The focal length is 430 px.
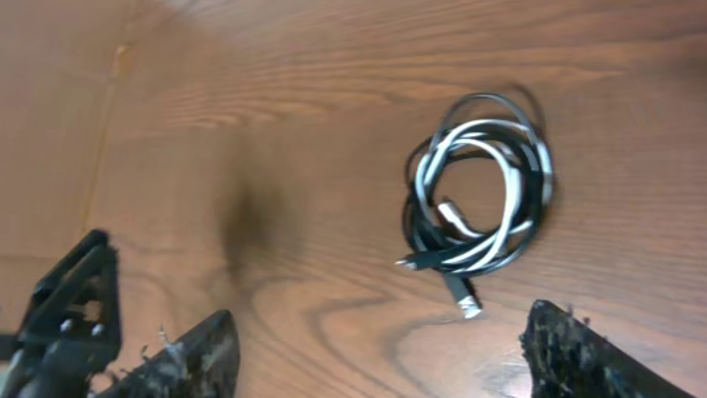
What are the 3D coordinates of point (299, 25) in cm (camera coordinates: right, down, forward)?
(-6.5, -21.2, 52.5)

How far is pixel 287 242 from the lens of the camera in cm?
47.4

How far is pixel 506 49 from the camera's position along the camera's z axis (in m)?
0.338

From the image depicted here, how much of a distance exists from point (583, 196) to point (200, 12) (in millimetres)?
663

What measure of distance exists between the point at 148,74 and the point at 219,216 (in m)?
0.404

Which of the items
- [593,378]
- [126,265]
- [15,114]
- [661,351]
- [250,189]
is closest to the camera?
[593,378]

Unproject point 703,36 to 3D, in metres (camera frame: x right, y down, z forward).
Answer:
(0.215, -0.100, 0.252)

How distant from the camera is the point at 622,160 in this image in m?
0.272

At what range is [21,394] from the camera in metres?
0.337

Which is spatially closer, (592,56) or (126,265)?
(592,56)

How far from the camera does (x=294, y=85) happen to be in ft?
1.679

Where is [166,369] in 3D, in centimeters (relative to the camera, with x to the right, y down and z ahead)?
(-2.9, 2.7, 6.9)

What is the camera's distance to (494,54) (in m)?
0.345

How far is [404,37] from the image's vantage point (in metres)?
0.411

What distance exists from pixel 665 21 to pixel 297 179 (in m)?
0.352

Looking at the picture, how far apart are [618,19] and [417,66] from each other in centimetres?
16.5

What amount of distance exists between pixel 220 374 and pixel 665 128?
0.291 m

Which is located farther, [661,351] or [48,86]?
[48,86]

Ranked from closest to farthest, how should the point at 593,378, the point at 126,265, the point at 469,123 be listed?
1. the point at 593,378
2. the point at 469,123
3. the point at 126,265

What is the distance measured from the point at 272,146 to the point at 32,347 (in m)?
0.297

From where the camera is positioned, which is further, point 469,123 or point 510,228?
point 469,123

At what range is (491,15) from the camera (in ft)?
1.153

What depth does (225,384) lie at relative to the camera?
0.294ft
